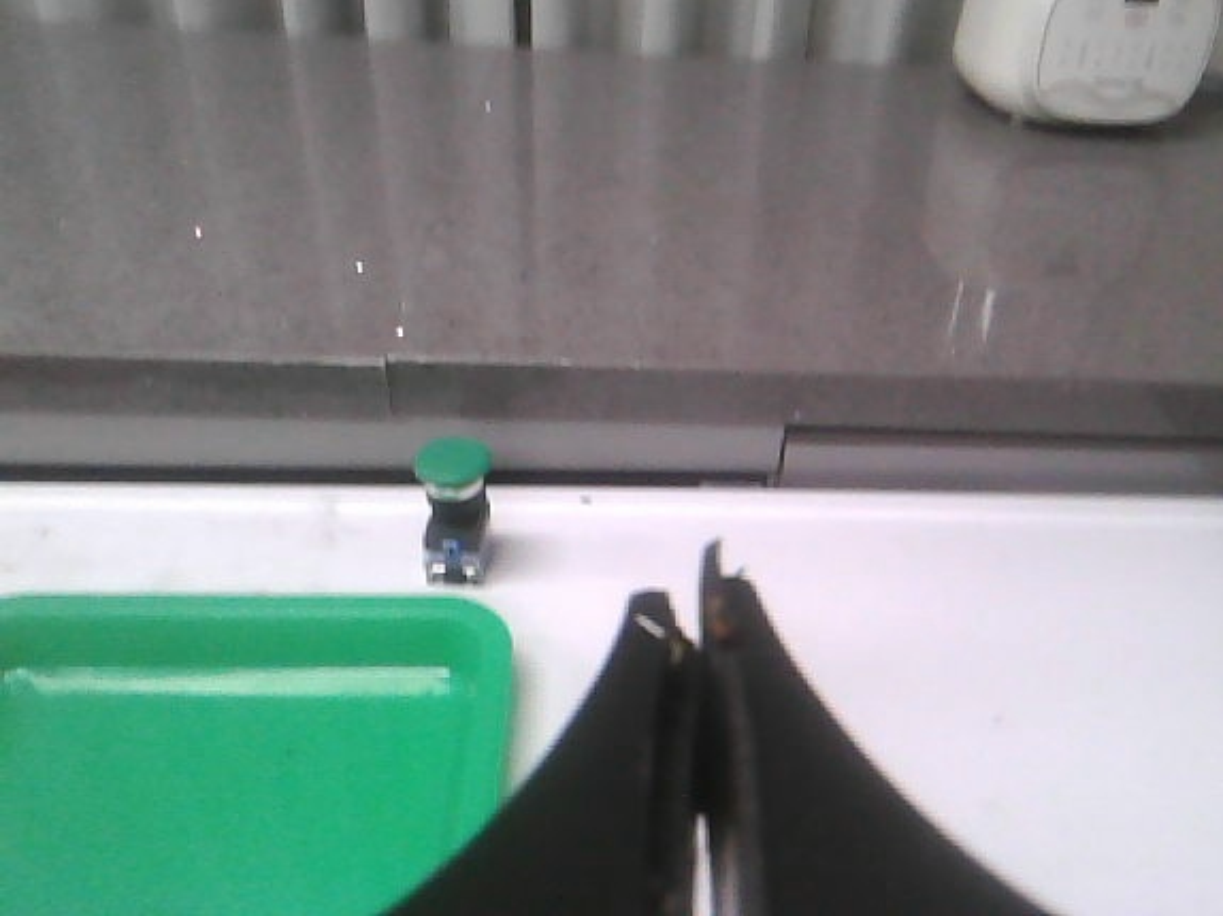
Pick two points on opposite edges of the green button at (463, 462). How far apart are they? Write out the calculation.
True span ≈ 3.7 cm
Edge pixels: (416, 462), (491, 462)
Span in the image = 491 − 416 = 75 px
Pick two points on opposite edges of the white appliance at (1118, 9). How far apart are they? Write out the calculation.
True span ≈ 21.2 cm
Edge pixels: (964, 9), (1219, 9)
Span in the image = 1219 − 964 = 255 px
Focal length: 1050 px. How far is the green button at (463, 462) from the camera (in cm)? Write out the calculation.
Depth = focal length × true span / span in the image = 1050 × 3.7 / 75 = 51.8 cm
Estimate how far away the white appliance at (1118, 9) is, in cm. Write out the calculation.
Depth = focal length × true span / span in the image = 1050 × 21.2 / 255 = 87.3 cm
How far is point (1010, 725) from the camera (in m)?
0.504
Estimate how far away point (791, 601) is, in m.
0.561
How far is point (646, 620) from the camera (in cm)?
10.4
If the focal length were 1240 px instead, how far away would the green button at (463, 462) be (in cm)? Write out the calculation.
Depth = focal length × true span / span in the image = 1240 × 3.7 / 75 = 61.2 cm
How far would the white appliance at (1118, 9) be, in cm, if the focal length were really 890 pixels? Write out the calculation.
Depth = focal length × true span / span in the image = 890 × 21.2 / 255 = 74.0 cm
